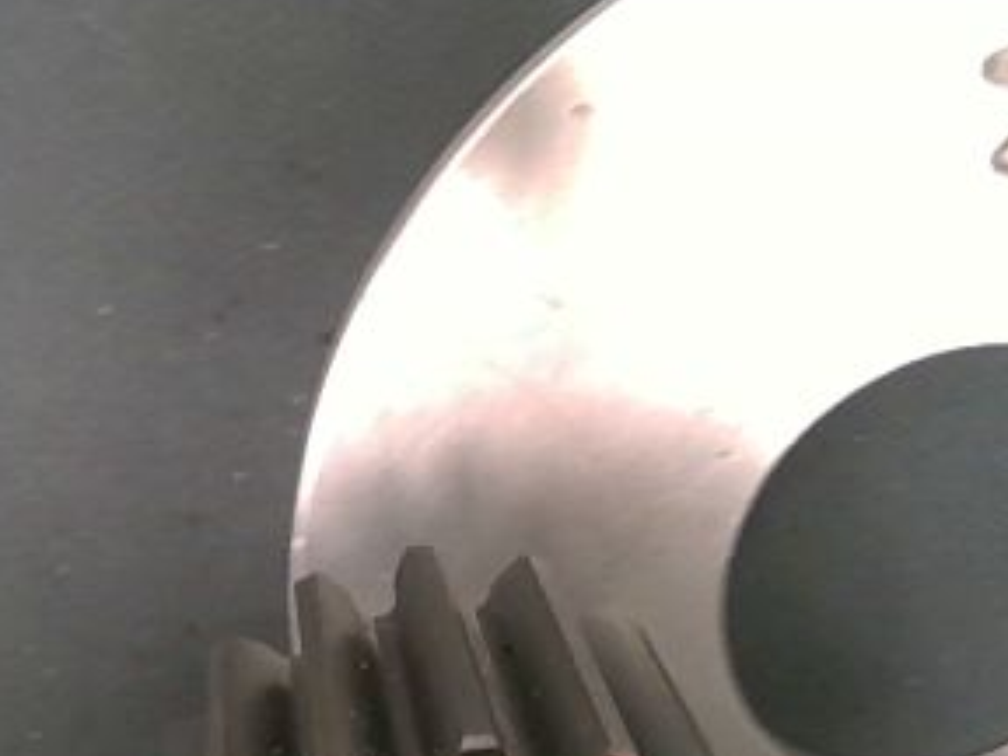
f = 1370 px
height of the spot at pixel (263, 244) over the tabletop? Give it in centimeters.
Approx. 0.0 cm
